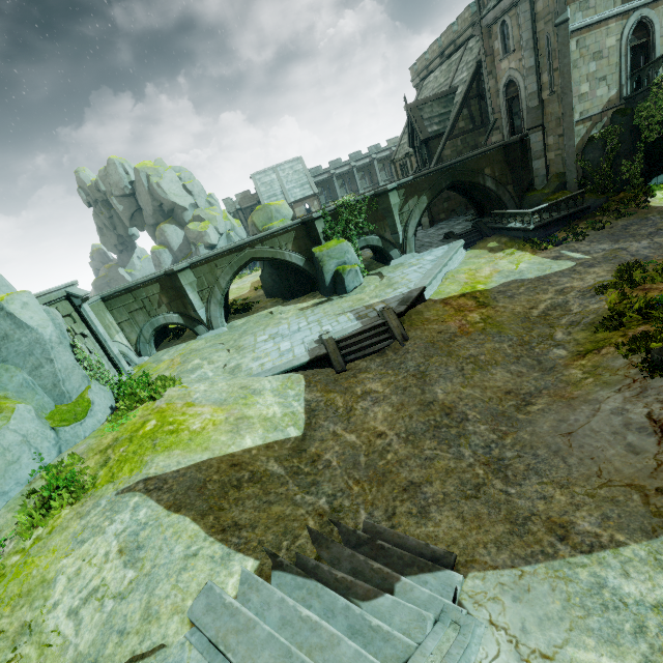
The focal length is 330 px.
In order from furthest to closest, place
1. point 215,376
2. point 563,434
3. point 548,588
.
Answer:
1. point 215,376
2. point 563,434
3. point 548,588

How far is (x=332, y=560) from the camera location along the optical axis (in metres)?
6.67

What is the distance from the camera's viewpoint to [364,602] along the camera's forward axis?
5.66m

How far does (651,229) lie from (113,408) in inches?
1064

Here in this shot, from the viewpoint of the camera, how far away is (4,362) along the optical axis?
37.1 feet

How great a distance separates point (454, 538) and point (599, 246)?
59.3 feet

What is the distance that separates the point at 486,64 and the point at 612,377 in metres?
25.5

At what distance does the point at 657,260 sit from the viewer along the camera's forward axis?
14.3m

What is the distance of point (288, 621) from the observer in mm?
5508

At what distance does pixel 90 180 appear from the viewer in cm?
5412

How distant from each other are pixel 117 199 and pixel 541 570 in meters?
62.7

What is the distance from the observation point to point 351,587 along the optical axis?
593 centimetres

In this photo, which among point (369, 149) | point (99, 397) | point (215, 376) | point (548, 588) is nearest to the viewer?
point (548, 588)

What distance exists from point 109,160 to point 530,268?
5791 cm

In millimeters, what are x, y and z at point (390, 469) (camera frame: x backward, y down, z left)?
(-8766, 3657, -1548)

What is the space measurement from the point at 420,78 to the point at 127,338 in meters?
42.3

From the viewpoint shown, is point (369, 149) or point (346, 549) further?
point (369, 149)

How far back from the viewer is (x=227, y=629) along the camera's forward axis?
556cm

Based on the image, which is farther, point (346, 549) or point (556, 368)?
point (556, 368)

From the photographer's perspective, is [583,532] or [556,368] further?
[556,368]

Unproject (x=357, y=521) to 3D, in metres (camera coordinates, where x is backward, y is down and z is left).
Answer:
(-7.56, 4.33, -0.60)

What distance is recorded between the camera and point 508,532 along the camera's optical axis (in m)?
6.46

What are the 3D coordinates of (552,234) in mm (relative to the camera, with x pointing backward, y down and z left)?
(-20375, -5953, -13594)
